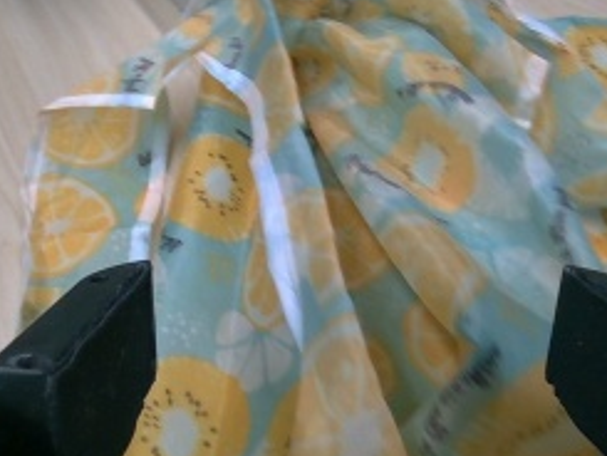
Q: Check if the point at x=471, y=422 is closer to camera than the point at x=353, y=169. Answer in JSON.
A: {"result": true}
Q: Looking at this photo, what's the depth of the point at x=504, y=271, in mm? No need to be exact. Answer in JSON.
A: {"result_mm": 173}
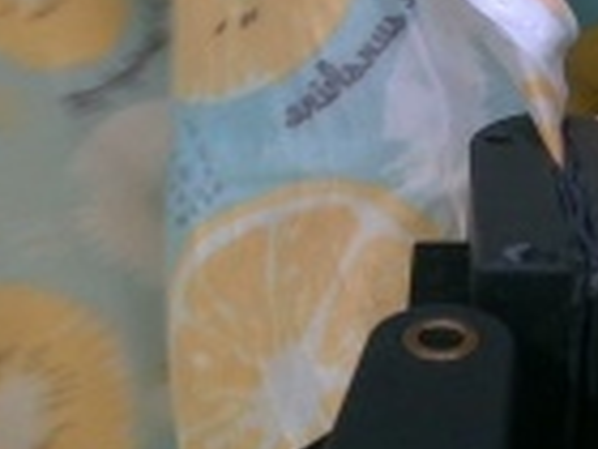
Q: Check if the point at x=510, y=126 is closer to camera than the point at x=548, y=233. Answer in JSON.
A: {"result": false}
Q: Looking at this photo, what's the depth of the point at x=2, y=365, in mm? No need to be exact. Answer in JSON.
A: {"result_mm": 197}
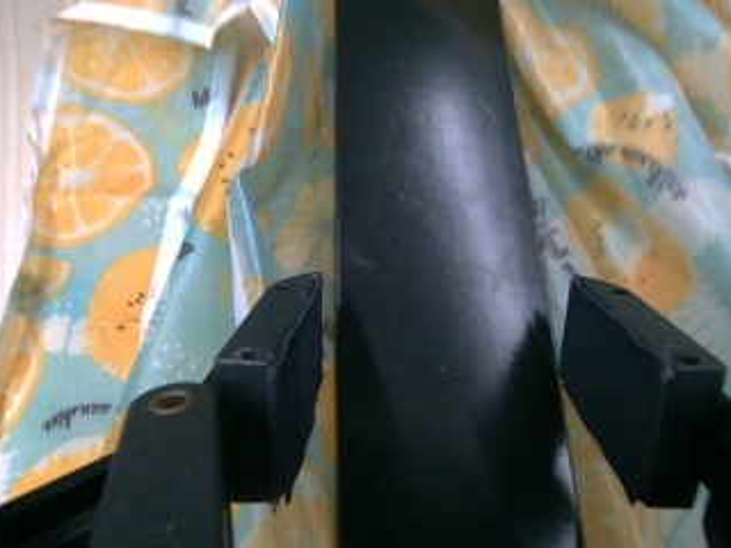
Q: Check if the point at x=174, y=355 is closer to camera than the point at x=55, y=206. Answer in JSON.
A: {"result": true}
Q: Looking at this photo, what's the depth of the point at x=243, y=412, in mm? No need to be exact. Answer in JSON.
A: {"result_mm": 69}
